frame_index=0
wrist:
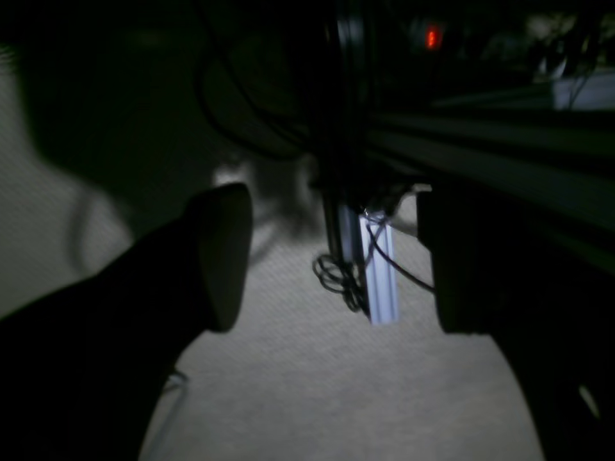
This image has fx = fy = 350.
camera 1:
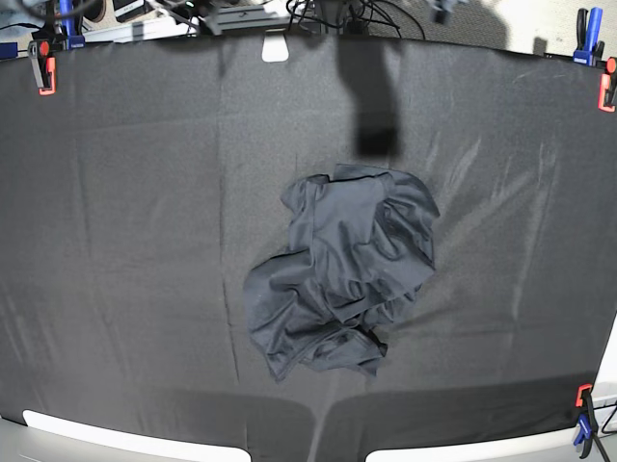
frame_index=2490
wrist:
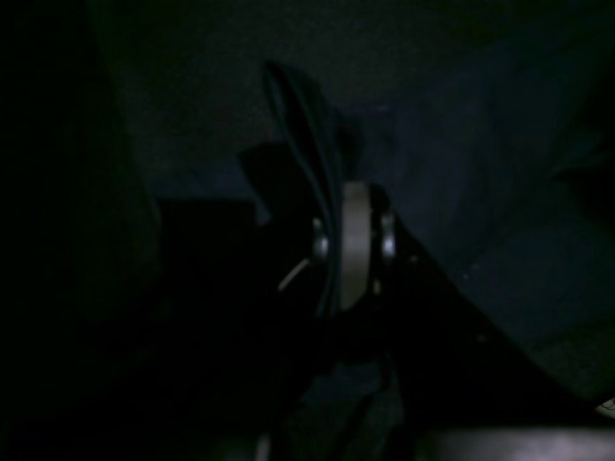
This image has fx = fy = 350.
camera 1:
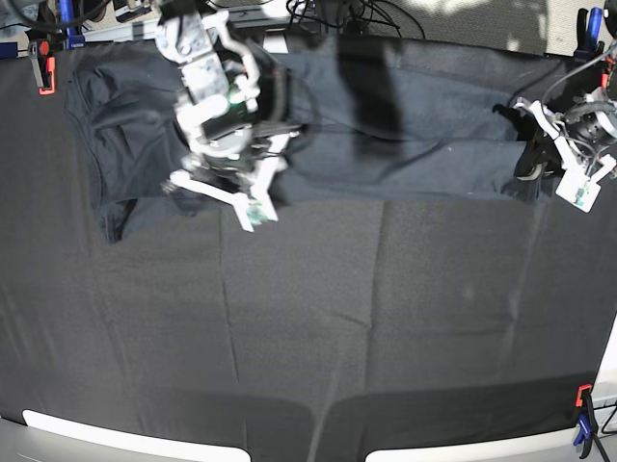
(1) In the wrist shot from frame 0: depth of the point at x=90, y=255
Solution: 49.7 centimeters
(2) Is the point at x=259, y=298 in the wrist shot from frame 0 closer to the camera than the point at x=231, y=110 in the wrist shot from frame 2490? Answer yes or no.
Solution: no
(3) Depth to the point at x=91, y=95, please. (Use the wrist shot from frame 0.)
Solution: 42.5 centimeters
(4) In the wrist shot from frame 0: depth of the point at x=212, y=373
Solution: 60.0 centimeters
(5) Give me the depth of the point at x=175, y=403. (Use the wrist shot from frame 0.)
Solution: 61.4 centimeters
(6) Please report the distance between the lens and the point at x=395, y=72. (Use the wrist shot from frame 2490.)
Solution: 20.5 centimeters
